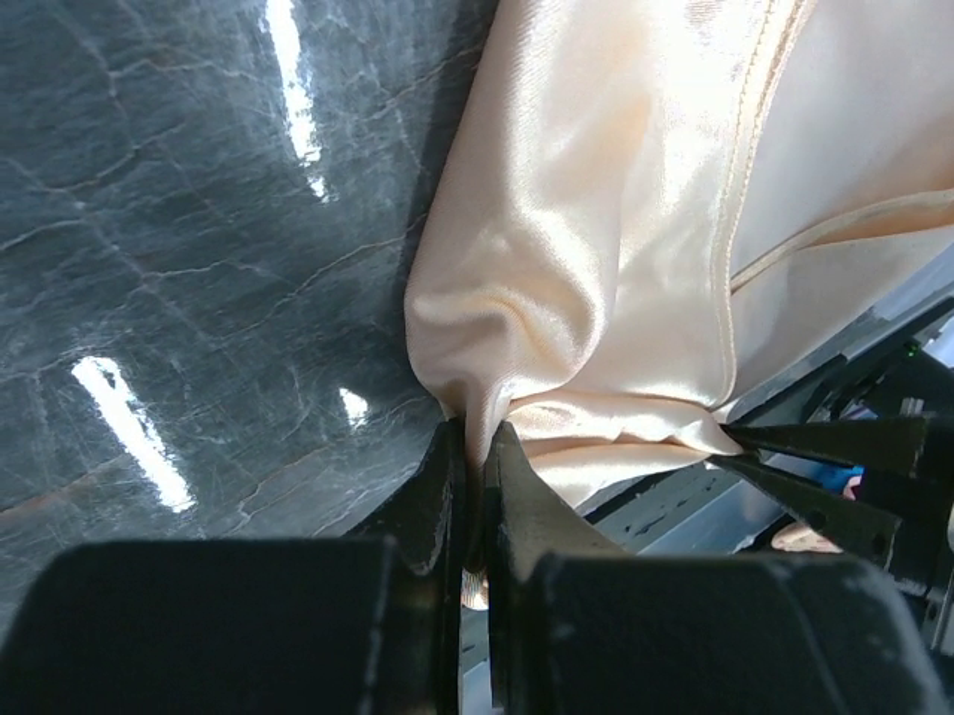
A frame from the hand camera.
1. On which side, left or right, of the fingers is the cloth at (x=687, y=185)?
right
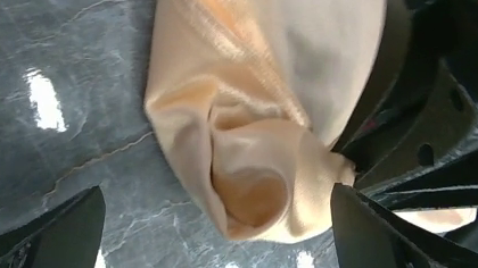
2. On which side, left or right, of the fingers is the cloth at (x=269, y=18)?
right
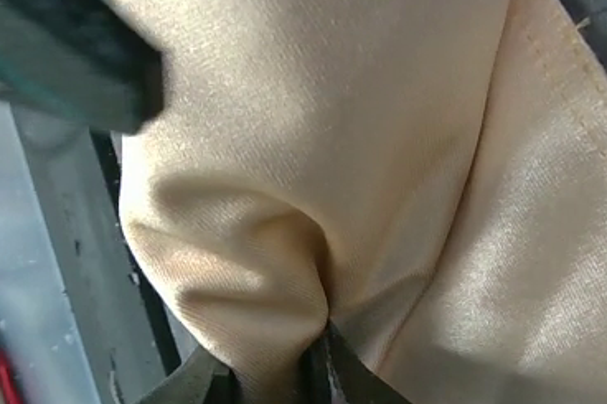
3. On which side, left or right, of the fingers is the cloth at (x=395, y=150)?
right
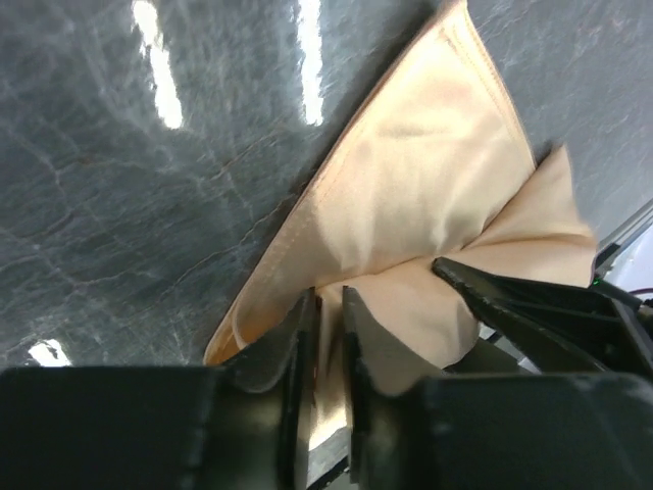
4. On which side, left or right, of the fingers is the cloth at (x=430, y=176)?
right
